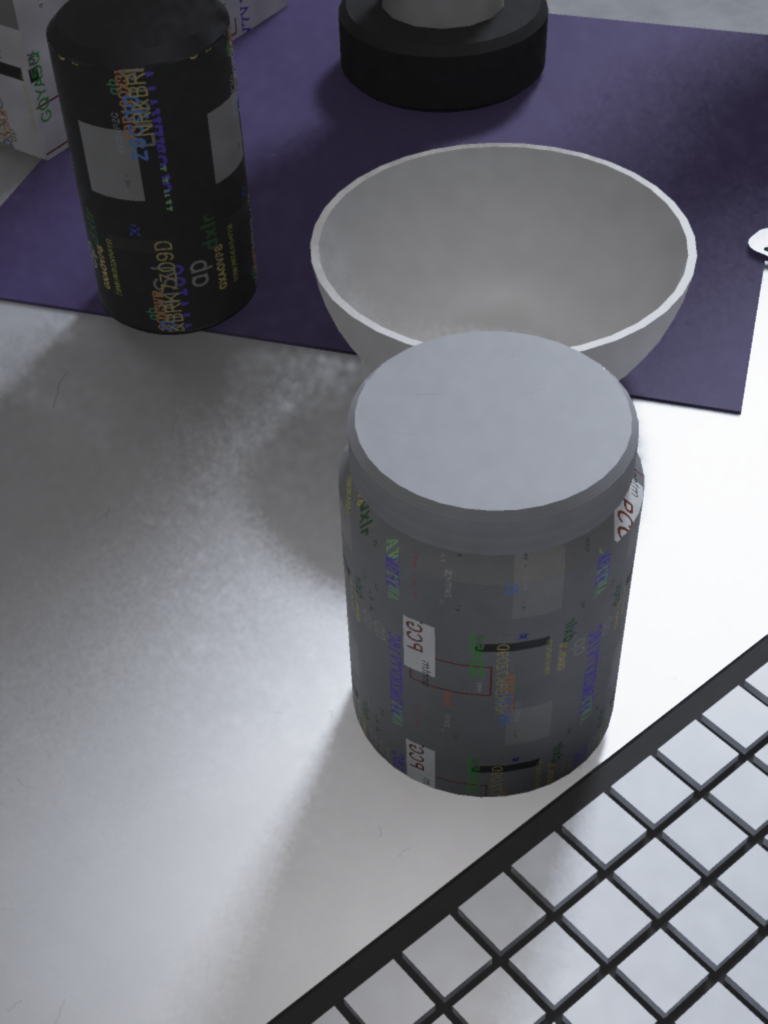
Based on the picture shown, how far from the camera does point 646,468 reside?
0.503m

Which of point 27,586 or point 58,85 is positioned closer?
point 27,586

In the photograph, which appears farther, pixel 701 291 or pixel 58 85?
pixel 701 291

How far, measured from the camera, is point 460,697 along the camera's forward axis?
1.205 feet

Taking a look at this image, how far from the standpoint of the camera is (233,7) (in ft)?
2.430

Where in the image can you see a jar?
(488, 558)

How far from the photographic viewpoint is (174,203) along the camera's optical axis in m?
0.519

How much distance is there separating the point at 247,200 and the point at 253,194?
9.2 centimetres

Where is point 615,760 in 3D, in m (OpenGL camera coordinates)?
(0.066, -0.071, -0.396)

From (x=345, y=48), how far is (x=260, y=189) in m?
0.107

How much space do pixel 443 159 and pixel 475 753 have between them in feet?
0.881

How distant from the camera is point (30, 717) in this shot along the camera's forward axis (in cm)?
43.0

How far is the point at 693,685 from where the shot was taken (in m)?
0.432

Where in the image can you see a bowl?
[504, 253]

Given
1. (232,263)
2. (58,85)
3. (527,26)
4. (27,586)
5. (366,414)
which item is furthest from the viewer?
(527,26)

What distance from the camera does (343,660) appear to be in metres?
0.443

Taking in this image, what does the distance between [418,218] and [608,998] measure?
326mm

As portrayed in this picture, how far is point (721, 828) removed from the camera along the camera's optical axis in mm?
376

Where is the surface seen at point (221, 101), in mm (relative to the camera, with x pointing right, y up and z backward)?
(-59, 150, -508)
